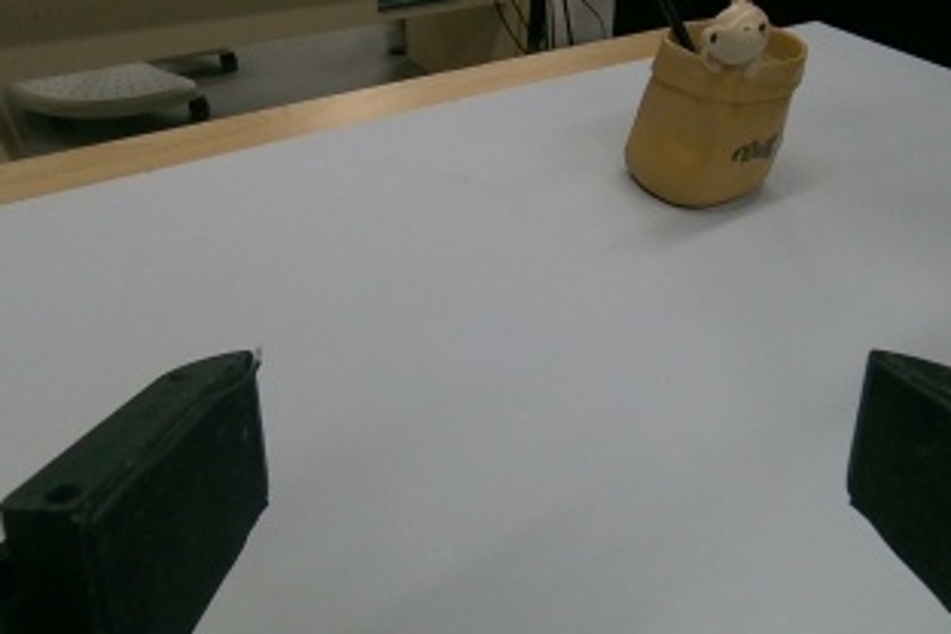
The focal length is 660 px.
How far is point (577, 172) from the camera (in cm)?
38.8
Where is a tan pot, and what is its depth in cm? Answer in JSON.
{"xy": [705, 135], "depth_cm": 33.3}
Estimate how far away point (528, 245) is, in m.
0.33
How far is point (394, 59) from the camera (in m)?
2.12
